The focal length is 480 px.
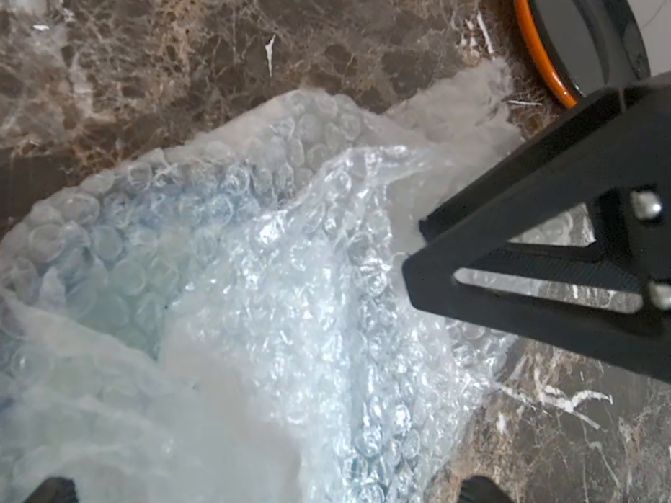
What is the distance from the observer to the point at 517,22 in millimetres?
343

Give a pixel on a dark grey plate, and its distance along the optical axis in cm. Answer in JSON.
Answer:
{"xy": [574, 15], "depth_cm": 36.8}

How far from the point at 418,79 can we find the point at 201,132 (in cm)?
13.7

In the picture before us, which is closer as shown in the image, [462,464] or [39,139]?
[39,139]

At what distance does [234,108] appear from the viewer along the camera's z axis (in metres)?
0.182

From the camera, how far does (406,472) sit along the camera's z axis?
20.1 centimetres

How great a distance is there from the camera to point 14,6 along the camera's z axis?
0.438 feet

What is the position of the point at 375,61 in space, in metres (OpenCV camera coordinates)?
(0.018, -0.088, 0.240)

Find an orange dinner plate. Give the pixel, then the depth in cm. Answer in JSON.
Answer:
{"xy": [530, 22], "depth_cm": 31.5}

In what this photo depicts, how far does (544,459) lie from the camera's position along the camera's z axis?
10.81 inches

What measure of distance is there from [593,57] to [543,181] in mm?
296

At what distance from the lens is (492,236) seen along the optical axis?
0.143 metres

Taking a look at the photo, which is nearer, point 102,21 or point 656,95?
point 656,95

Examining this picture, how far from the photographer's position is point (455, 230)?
0.147m

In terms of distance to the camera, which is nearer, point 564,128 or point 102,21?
point 102,21

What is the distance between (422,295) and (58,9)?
0.145m

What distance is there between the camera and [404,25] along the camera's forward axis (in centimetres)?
26.1

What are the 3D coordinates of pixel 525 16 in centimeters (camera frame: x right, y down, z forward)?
(11.5, -13.7, 31.5)

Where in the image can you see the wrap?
(214, 360)

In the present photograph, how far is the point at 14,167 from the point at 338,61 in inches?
5.76
